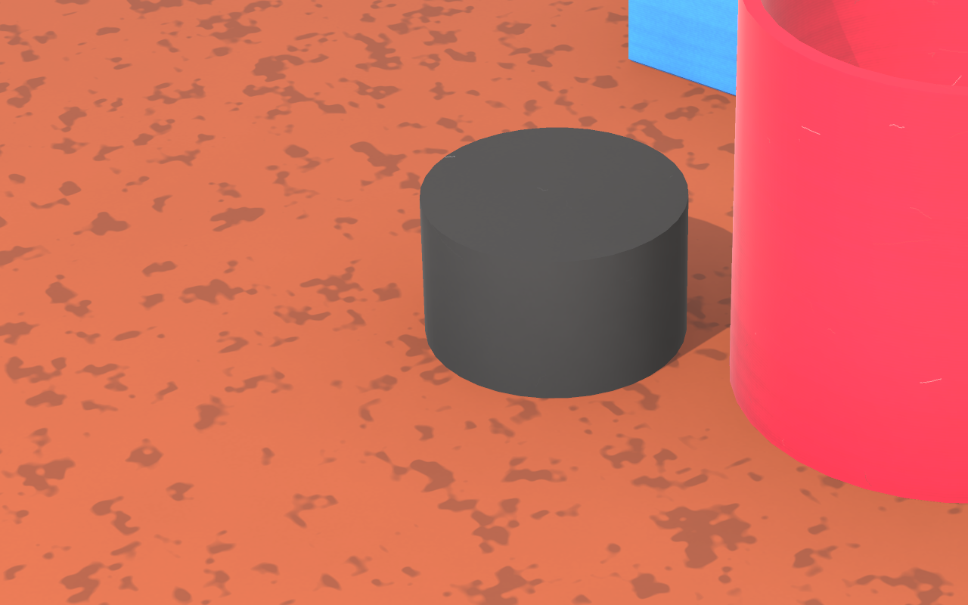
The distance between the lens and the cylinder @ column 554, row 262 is 20.3 inches.
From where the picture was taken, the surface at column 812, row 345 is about 19.6 inches away.
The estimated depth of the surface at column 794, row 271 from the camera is 19.5 inches.
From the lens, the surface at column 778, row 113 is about 19.0 inches away.
